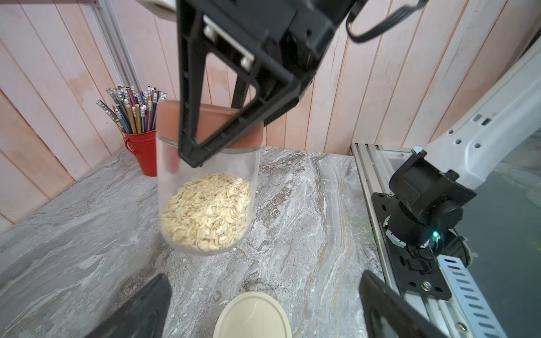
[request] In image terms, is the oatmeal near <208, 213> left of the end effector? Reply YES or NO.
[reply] YES
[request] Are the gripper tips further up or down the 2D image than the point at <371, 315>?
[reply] up
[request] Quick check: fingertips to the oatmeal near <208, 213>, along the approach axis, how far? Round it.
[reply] 5 cm
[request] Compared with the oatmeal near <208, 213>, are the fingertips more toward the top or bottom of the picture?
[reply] bottom
